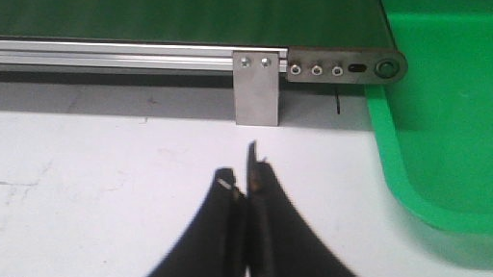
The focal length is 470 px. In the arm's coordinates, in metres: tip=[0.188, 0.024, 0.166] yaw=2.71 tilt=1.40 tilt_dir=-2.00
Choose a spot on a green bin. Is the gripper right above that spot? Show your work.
Green bin: pixel (471, 132)
Going straight down, the gripper lands: below the picture
Gap right in the picture ≈ 0.163 m
Gap up in the picture ≈ 0.199 m
Picture right, in the arm's axes = (cos(yaw), sin(yaw)) = (cos(2.71), sin(2.71)) = (-0.908, 0.418)
Picture up, in the arm's axes = (-sin(yaw), cos(yaw)) = (-0.418, -0.908)
Move = gap right * picture right + gap up * picture up = 0.163 * (-0.908, 0.418) + 0.199 * (-0.418, -0.908) = (-0.231, -0.113) m
Target = tip + move = (0.188, 0.024) + (-0.231, -0.113) = (-0.043, -0.089) m
Length of the move = sqrt((-0.231)^2 + (-0.113)^2) = 0.257 m
Lined up (within 0.02 m)? 0.257 >= 0.02, so no
